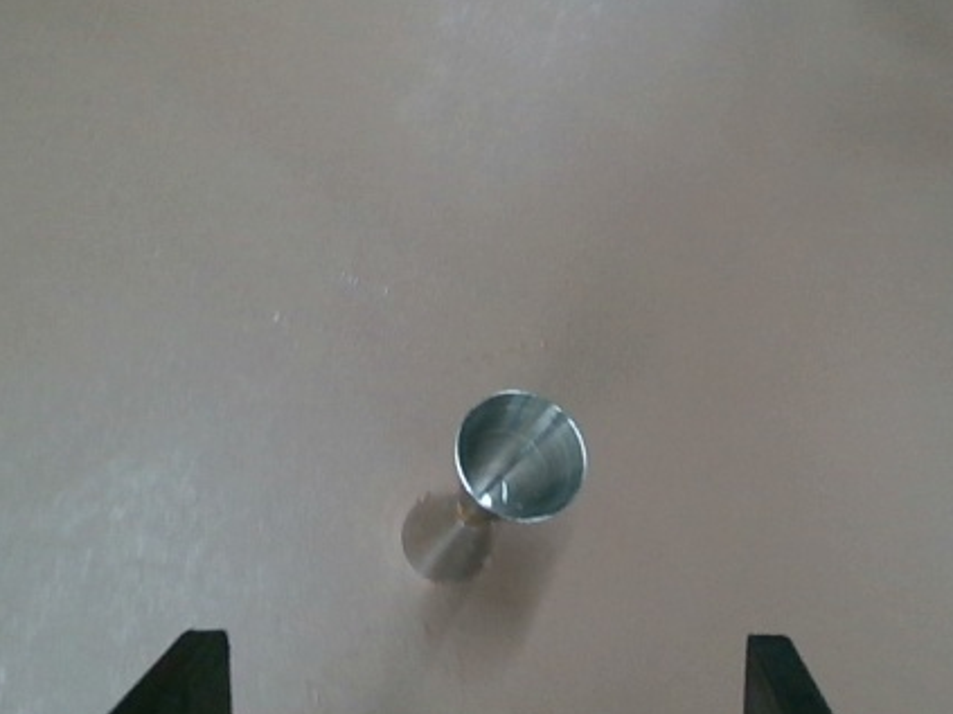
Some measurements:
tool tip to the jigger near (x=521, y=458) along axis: 0.155 metres
